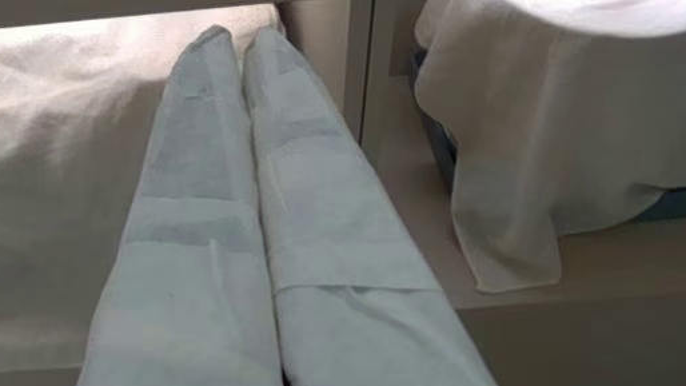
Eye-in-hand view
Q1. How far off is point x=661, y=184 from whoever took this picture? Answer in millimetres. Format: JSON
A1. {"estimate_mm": 926}

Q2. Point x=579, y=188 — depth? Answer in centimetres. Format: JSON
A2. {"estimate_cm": 90.4}

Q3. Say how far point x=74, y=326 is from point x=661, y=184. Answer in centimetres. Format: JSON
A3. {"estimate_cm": 58.9}

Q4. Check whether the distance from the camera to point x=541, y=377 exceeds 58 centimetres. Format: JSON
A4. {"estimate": true}

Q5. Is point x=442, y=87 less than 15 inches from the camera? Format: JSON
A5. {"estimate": false}

